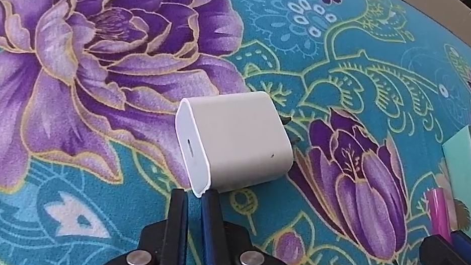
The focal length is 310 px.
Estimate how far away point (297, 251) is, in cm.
13.1
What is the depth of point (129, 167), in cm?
13.7
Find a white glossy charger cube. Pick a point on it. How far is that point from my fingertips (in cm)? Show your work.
Where the fingertips would meet: at (190, 197), depth ≈ 13.1 cm
White glossy charger cube: at (233, 146), depth ≈ 12.5 cm
Ahead = object depth − fingertip depth = 12.5 − 13.1 = -0.6 cm
Right of the fingertips ≈ 1.8 cm
Down from the fingertips ≈ -2.2 cm
Distance = √(ahead² + right² + down²) = √((-0.6)² + 1.8² + (-2.2)²) = 2.9 cm
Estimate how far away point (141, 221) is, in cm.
12.4
